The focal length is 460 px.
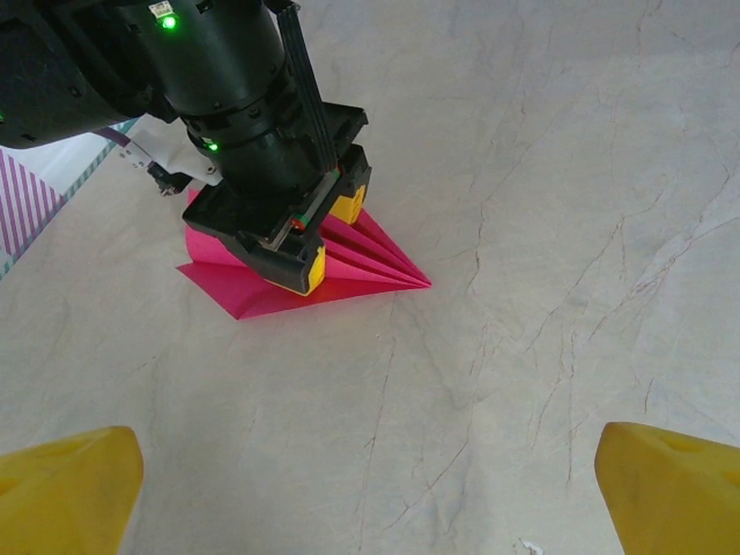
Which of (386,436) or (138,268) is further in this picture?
(138,268)

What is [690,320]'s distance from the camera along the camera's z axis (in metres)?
0.229

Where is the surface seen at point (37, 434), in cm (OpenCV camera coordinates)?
(-24.4, 11.6, 33.6)

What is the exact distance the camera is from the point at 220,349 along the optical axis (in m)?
0.320

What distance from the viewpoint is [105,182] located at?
0.503 m

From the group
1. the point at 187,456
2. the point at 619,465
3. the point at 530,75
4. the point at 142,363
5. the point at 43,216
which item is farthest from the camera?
the point at 43,216

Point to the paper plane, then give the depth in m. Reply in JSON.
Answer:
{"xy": [360, 269], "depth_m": 0.297}

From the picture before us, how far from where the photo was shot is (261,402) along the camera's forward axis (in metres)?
0.286

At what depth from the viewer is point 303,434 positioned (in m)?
0.266

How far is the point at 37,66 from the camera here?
171 mm

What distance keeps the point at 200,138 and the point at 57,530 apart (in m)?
0.178

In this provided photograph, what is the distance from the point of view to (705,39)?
0.325 m

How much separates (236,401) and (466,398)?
147mm

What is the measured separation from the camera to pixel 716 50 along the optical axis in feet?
1.040

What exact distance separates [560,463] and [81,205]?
516mm

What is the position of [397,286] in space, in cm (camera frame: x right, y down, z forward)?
(2.2, 0.5, 29.6)

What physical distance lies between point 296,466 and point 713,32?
41.3 cm

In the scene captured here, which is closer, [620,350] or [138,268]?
[620,350]
